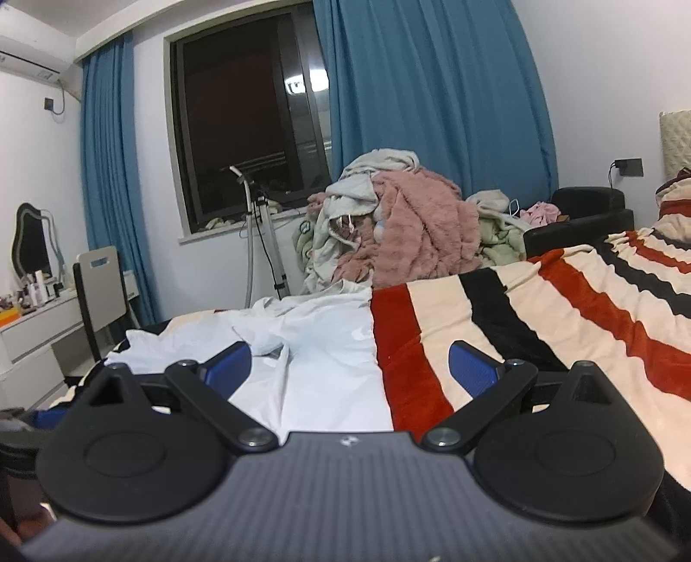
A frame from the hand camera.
Q: So which is further, the spot at pixel <419, 377> or the spot at pixel <317, 290>?
A: The spot at pixel <317, 290>.
Q: distance from camera to the spot at pixel <357, 154> (feet)? A rough figure will do.
A: 5 ft.
Q: Depth to the spot at pixel <292, 202>, please. Give it in feet. A rough figure will do.
A: 6 ft.
